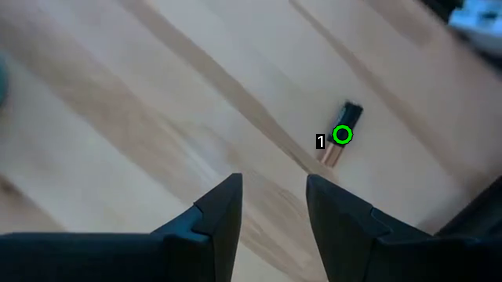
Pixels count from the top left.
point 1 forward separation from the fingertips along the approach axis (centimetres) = 8.1
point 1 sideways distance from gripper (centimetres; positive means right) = +5.5
